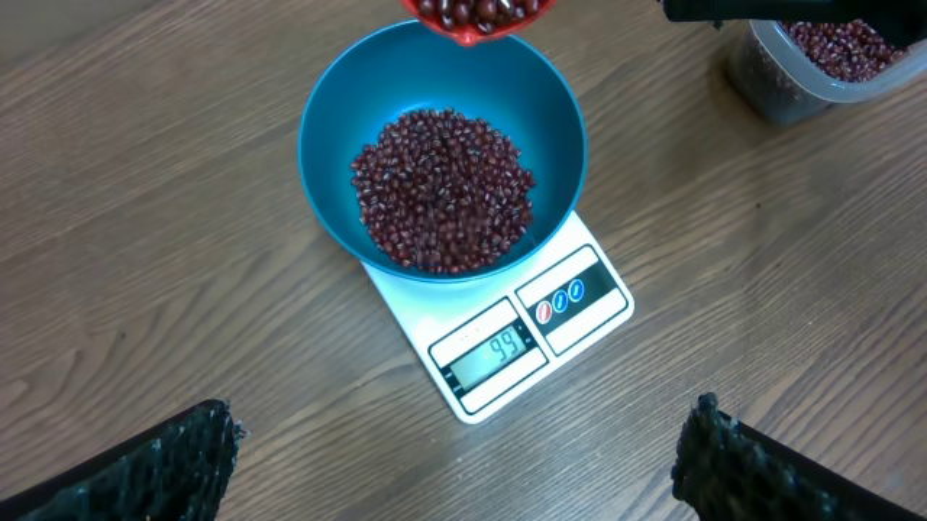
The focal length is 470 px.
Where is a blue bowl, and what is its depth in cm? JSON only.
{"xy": [407, 71], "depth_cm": 31.8}
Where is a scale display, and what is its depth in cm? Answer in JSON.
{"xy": [503, 348], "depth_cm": 32.9}
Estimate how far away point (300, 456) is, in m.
0.32
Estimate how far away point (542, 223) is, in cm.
30.4
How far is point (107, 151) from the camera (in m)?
0.37
